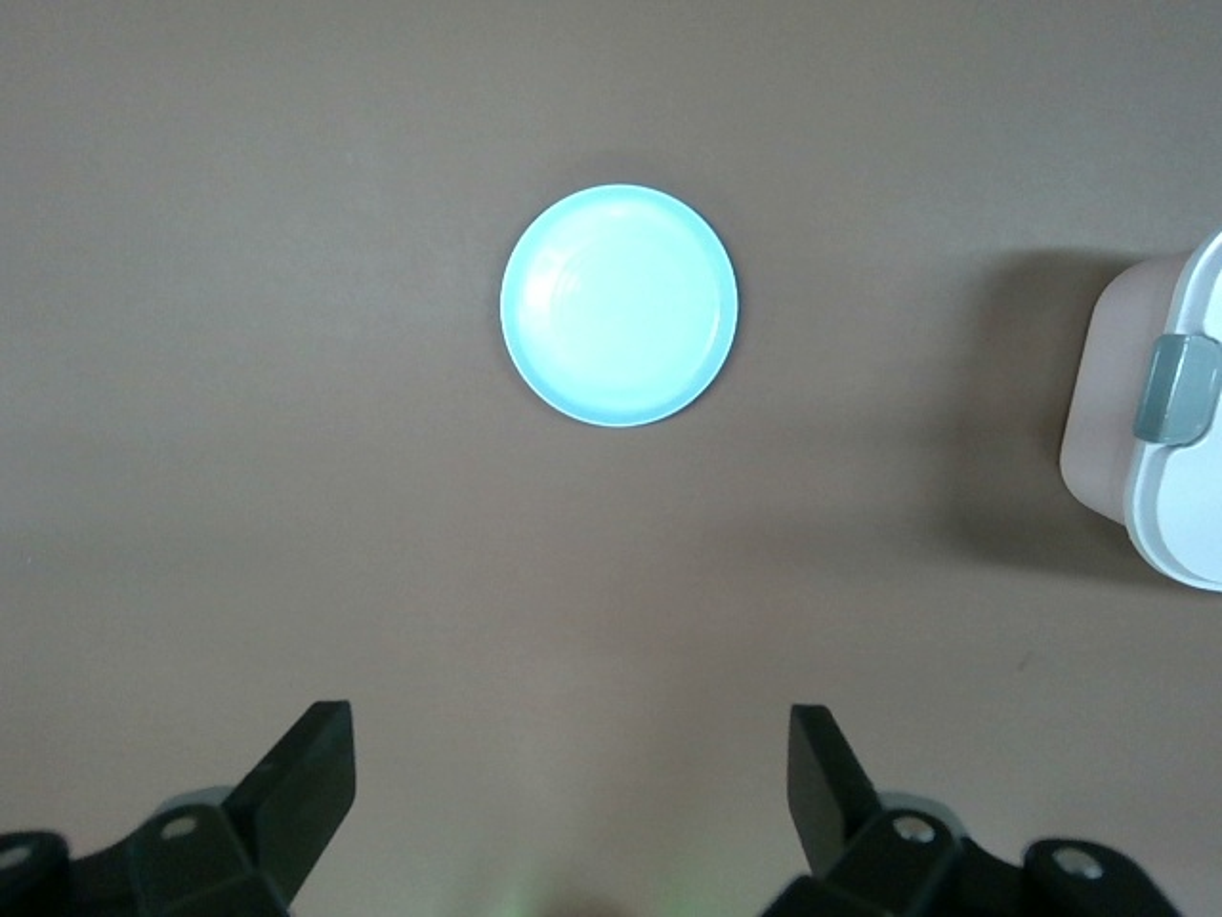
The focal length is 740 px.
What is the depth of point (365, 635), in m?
0.656
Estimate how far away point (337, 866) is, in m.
0.699
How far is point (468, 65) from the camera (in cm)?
56.9
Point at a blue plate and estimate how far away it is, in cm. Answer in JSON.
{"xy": [617, 295], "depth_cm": 58.5}
